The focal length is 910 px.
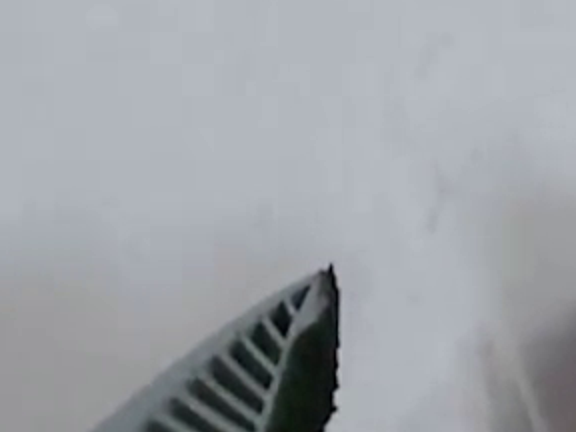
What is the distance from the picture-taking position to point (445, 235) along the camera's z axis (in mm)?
200

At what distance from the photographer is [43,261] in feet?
0.639

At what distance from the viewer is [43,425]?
18.5cm

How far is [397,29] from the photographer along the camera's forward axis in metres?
0.215

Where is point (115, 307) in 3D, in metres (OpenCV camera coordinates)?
(-0.035, 0.018, 0.193)

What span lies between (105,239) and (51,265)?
0.012 meters

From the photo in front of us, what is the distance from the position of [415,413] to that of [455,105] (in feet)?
0.230

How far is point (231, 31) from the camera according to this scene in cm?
21.3

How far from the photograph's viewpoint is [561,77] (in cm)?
21.3

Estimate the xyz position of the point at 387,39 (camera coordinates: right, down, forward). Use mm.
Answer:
(23, -42, 214)

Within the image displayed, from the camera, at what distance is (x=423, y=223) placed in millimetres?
201

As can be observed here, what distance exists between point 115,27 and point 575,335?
0.124 metres

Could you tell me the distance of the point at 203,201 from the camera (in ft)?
0.656

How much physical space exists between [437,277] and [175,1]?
0.089 metres

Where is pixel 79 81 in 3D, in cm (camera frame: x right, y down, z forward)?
(-4.6, -3.0, 20.7)

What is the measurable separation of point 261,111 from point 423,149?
0.038 meters

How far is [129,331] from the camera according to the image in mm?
191

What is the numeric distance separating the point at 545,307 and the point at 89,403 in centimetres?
9.5
